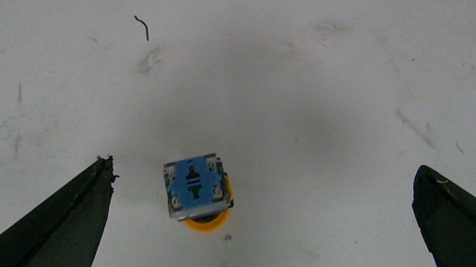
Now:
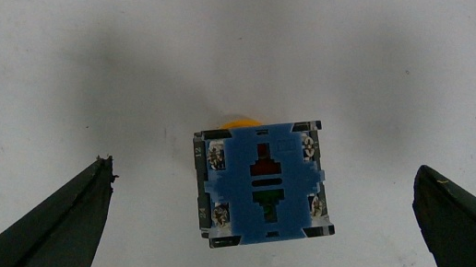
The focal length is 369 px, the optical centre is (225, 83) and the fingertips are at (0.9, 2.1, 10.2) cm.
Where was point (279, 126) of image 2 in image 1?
[197, 157]
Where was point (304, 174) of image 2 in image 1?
[210, 176]
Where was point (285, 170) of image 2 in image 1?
[201, 175]
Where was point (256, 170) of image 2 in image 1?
[189, 177]
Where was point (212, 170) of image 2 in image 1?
[171, 181]
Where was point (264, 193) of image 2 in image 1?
[193, 187]
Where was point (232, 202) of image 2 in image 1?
[179, 192]
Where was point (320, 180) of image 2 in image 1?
[218, 178]
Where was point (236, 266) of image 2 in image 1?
out of view
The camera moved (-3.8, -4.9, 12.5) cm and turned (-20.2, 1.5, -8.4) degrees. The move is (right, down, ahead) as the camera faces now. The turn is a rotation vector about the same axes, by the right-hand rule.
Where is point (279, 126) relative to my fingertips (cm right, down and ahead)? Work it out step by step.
Same point in image 1: (197, 157)
Lens distortion: small
With the camera's turn undone = (197, 157) rotated by (20.2, -1.5, 8.4) degrees = (186, 20)
Disparity in y = 20 - 126 = -106 px
Pixels from centre = 20 - 83 = -63 px
Depth = (focal length * move down - pixels from centre * move ahead) / disparity = (369 * (-4.9) - (-63) * 12.5) / (-106) = (-1808.1 - (-787.5)) / (-106) = -1020.6 / (-106) = 9.6 cm
Right of the camera = (x - centre x) * depth / focal length = (279 - 225) * 9.6 / 369 = 1.4 cm
Down from the camera = (y - centre y) * depth / focal length = (126 - 83) * 9.6 / 369 = 1.1 cm
Offset = (right, down, depth) - fingertips = (1.4, 1.1, 9.6) - (0.9, 2.1, 10.2) = (0.5, -1.0, -0.6) cm
Between the fingers? maybe
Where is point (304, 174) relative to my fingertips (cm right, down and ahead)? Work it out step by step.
Same point in image 1: (210, 176)
Lens distortion: small
With the camera's turn undone = (210, 176) rotated by (20.2, -1.5, 8.4) degrees = (197, 41)
Disparity in y = 41 - 174 = -133 px
Pixels from centre = 41 - 83 = -42 px
Depth = (focal length * move down - pixels from centre * move ahead) / disparity = (369 * (-4.9) - (-42) * 12.5) / (-133) = (-1808.1 - (-525)) / (-133) = -1283.1 / (-133) = 9.6 cm
Right of the camera = (x - centre x) * depth / focal length = (304 - 225) * 9.6 / 369 = 2.1 cm
Down from the camera = (y - centre y) * depth / focal length = (174 - 83) * 9.6 / 369 = 2.4 cm
Offset = (right, down, depth) - fingertips = (2.1, 2.4, 9.6) - (0.9, 2.1, 10.2) = (1.2, 0.3, -0.6) cm
Between the fingers? yes
